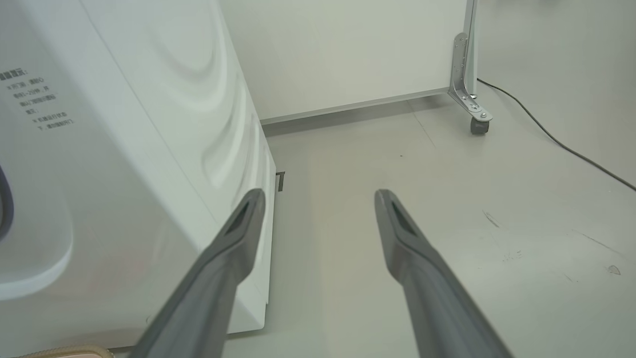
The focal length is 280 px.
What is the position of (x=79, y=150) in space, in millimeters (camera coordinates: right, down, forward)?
(-190, -23, 211)

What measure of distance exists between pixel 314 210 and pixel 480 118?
0.514 m

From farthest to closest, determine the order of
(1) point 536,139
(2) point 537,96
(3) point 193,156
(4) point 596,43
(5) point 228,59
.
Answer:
(4) point 596,43
(2) point 537,96
(1) point 536,139
(5) point 228,59
(3) point 193,156

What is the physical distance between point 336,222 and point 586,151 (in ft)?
2.113

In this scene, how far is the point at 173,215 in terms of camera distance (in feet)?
0.882

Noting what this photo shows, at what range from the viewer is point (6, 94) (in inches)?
7.04

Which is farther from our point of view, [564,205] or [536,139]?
[536,139]

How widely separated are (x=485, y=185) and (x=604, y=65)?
2.703ft

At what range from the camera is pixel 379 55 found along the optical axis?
82.8 centimetres

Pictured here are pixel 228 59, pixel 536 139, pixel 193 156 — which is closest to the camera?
pixel 193 156

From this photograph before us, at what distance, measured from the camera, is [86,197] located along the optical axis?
0.241 meters

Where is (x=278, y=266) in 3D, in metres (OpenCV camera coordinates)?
(-0.088, 0.186, 0.584)

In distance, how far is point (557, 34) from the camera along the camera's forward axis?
1.303m

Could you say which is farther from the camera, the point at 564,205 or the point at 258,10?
the point at 258,10

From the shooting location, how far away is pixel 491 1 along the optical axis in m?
1.943

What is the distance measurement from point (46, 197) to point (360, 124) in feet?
2.795

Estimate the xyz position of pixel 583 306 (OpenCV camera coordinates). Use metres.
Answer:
(0.421, 0.203, 0.432)

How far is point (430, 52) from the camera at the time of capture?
2.732ft

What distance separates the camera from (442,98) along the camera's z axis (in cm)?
101.4

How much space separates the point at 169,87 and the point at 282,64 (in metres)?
0.570

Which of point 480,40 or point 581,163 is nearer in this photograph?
point 581,163

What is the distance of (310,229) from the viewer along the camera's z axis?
65.1 cm

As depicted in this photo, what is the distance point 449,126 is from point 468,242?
435 millimetres
